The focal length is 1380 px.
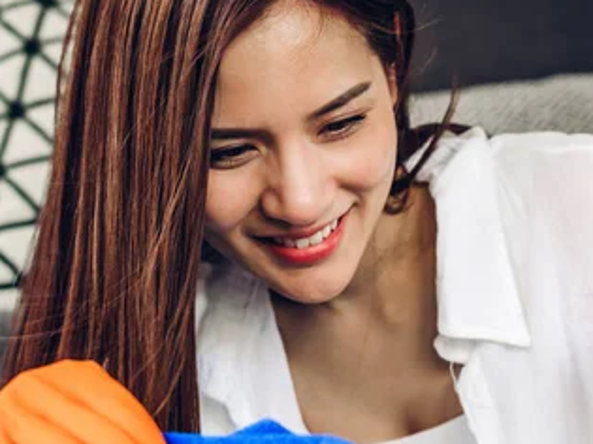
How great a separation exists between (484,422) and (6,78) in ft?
3.66

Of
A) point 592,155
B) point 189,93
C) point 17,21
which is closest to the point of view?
point 189,93

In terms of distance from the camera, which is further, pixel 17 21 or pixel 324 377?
pixel 17 21

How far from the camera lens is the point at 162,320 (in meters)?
1.15

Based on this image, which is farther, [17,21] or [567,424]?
[17,21]

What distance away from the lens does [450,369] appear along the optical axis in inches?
50.0

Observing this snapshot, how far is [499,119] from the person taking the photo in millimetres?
2040

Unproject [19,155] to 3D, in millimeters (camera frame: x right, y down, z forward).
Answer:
(-403, -97, 2007)

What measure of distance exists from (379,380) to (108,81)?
1.42 feet

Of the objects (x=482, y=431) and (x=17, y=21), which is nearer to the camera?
(x=482, y=431)

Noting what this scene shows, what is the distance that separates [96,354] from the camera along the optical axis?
3.81 feet

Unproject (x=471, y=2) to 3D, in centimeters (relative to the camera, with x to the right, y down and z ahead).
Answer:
(30, -37, 233)

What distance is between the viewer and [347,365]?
54.5 inches

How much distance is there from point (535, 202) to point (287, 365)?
29 centimetres

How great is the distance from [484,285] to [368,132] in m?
0.22

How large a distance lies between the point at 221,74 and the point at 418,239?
0.40m

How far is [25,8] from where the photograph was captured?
6.91ft

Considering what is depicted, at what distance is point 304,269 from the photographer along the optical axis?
3.76ft

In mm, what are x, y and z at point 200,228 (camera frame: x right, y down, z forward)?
(-78, 5, 1120)

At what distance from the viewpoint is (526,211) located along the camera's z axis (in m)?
1.30

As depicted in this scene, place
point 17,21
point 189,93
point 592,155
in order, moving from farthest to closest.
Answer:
point 17,21, point 592,155, point 189,93

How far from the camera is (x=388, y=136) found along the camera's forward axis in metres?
1.14

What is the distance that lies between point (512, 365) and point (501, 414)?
0.04 metres
